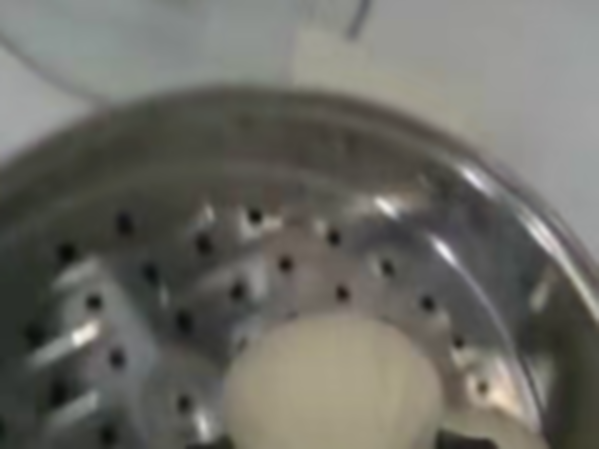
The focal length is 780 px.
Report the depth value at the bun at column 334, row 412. 8.7 in
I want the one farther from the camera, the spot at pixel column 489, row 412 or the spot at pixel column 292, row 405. The spot at pixel column 489, row 412
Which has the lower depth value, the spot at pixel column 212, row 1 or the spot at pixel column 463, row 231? The spot at pixel column 463, row 231
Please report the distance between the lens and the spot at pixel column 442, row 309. 12.6 in
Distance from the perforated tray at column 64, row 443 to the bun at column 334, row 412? 4.7 in
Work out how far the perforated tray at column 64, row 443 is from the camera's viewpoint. 11.2 in
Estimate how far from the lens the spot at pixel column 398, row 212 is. 12.3 in
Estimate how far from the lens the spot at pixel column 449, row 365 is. 12.5 in
